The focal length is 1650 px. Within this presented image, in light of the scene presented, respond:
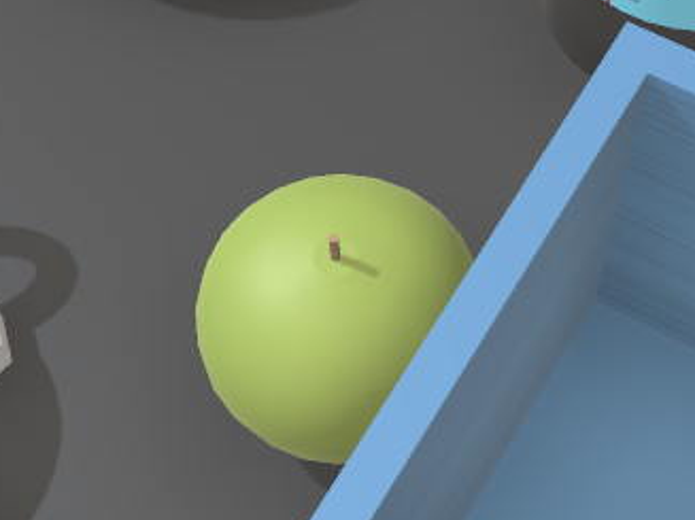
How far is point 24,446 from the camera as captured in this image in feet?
1.543

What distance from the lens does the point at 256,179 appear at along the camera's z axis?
20.01 inches

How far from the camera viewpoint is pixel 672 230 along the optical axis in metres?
0.428

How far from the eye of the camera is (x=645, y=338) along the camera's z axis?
1.561 feet

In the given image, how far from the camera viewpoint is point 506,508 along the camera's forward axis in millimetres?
454

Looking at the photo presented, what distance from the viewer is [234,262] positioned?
0.423 meters

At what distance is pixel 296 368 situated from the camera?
0.411m

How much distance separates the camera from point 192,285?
492 millimetres
